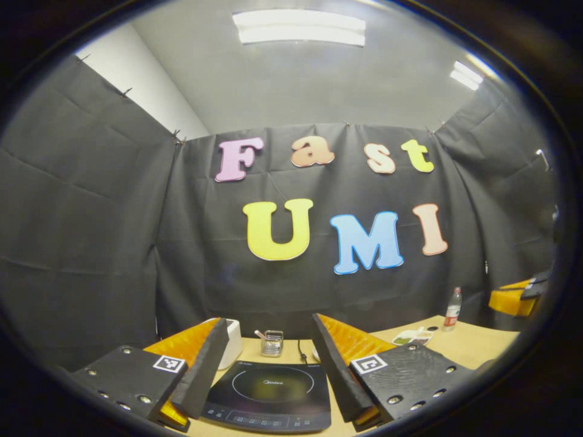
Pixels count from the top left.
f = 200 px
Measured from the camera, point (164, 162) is 1096 mm away.
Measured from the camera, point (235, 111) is 2252 mm away.
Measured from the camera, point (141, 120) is 852 mm away.
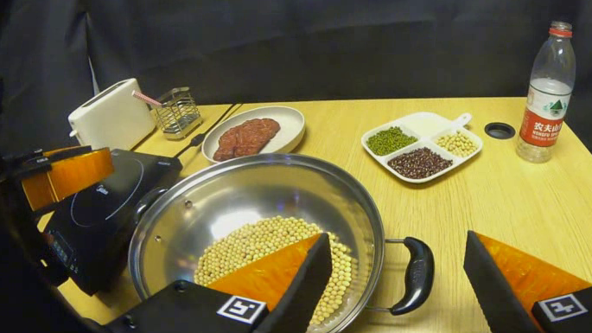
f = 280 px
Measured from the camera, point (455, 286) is 213 mm away.
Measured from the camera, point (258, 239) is 327 mm away.
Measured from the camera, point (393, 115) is 510 mm away.
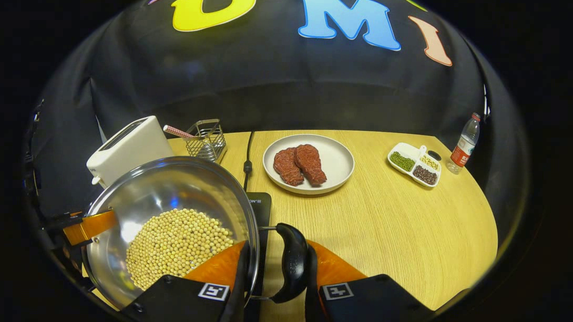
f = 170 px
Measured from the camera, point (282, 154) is 390 mm away.
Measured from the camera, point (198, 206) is 205 mm away.
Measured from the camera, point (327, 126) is 570 mm away.
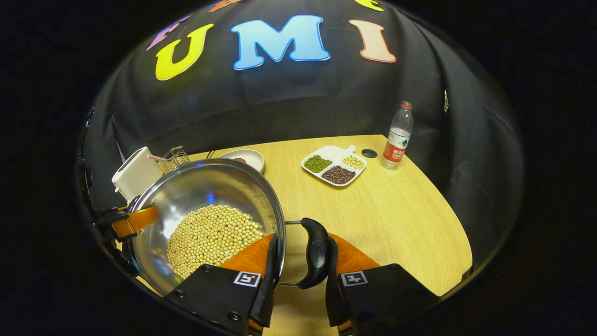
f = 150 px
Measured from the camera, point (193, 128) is 540 mm away.
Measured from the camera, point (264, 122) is 558 mm away.
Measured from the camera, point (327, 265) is 89 mm away.
